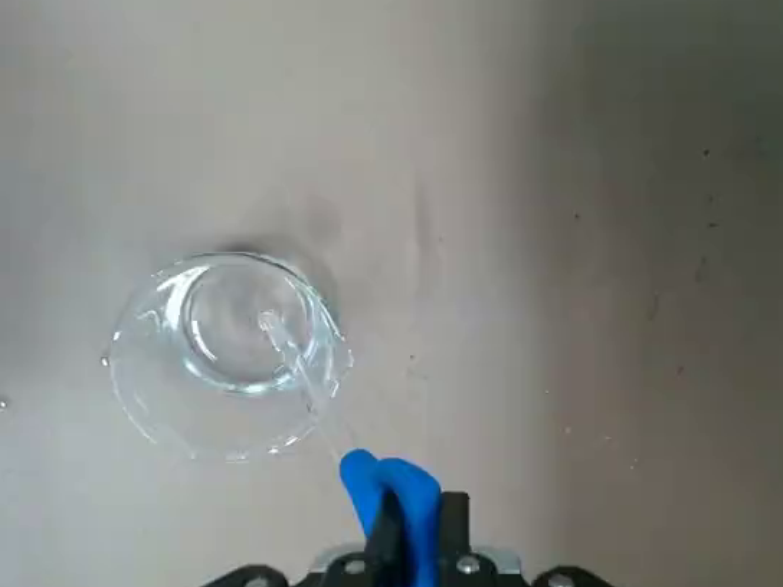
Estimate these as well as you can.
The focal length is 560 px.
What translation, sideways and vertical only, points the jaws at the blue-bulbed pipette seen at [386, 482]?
11 millimeters left; 12 millimeters up.
